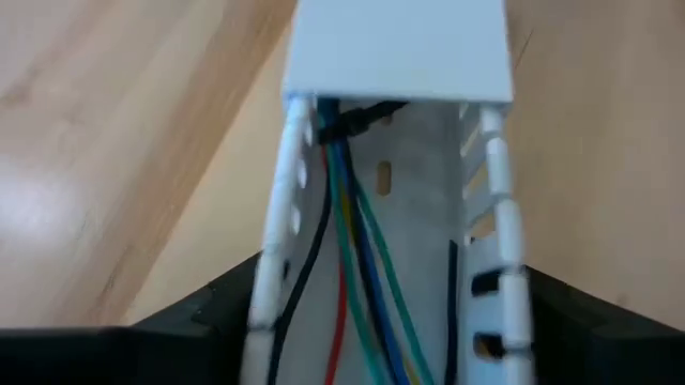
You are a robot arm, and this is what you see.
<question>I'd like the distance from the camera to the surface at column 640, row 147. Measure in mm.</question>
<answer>Roughly 121 millimetres.</answer>
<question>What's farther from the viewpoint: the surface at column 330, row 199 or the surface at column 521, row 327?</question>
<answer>The surface at column 330, row 199.</answer>
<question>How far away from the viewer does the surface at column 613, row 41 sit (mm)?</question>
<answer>Roughly 136 millimetres.</answer>
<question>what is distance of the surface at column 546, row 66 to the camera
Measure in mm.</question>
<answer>Roughly 133 millimetres.</answer>
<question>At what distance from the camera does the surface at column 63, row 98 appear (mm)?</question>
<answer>Roughly 134 millimetres.</answer>
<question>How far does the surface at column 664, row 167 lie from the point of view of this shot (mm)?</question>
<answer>Roughly 119 millimetres.</answer>
